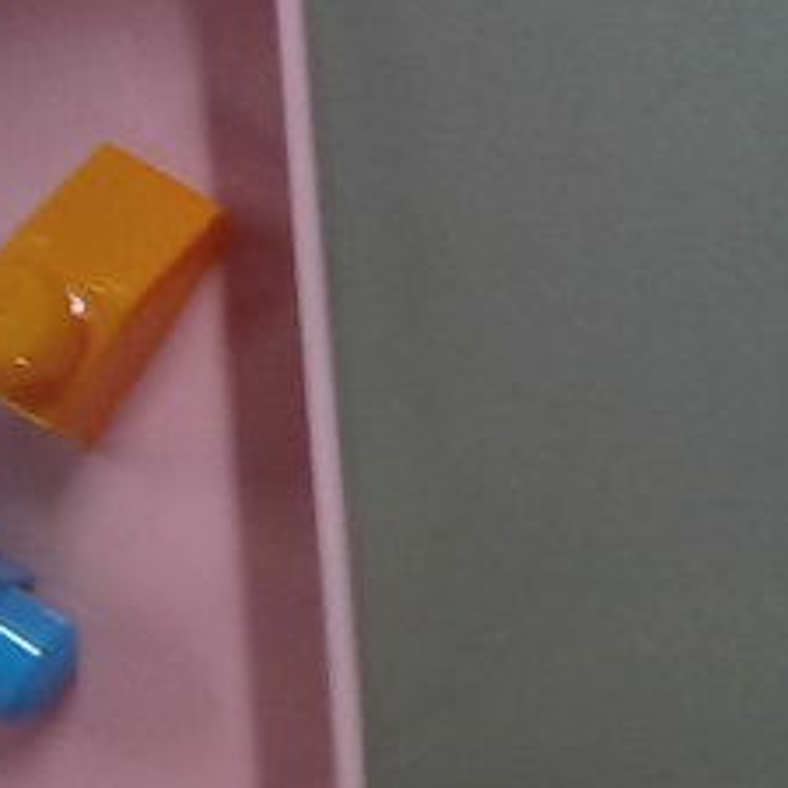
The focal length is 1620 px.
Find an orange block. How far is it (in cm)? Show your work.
Location: (57, 323)
Edges: (8, 240), (159, 335)
Apparent span = sqrt((159 - 8)^2 + (335 - 240)^2) = 178 px
Physical span ≈ 3.8 cm
Depth = focal length * physical span / apparent span = 1620 * 3.8 / 178 = 34.6 cm
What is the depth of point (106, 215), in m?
0.359
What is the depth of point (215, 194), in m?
0.389
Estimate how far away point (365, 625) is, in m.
0.382
